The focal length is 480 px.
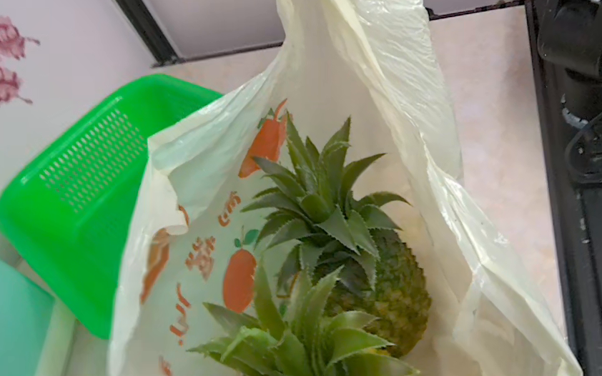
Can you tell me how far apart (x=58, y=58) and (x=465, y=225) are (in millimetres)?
812

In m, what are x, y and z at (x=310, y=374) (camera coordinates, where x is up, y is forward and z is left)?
(-0.091, 0.265, -0.008)

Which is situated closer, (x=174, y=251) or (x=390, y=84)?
(x=390, y=84)

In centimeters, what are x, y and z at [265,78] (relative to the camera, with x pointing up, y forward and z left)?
(5.7, 26.4, 1.7)

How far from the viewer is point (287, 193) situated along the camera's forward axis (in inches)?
11.97

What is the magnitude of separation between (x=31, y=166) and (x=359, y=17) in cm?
59.2

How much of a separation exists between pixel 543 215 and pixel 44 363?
0.525 meters

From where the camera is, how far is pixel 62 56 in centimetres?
85.7

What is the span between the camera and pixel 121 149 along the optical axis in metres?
0.749

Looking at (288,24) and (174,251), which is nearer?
(288,24)

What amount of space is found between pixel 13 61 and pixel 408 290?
28.12 inches

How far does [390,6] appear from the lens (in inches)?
9.94

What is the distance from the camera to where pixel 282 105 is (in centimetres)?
28.6

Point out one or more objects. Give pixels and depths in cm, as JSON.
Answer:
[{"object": "thin pale-yellow printed plastic bag", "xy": [427, 88], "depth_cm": 26.7}]

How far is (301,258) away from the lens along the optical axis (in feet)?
0.997

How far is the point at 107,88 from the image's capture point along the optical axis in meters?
0.934

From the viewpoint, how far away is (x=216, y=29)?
97.4 cm
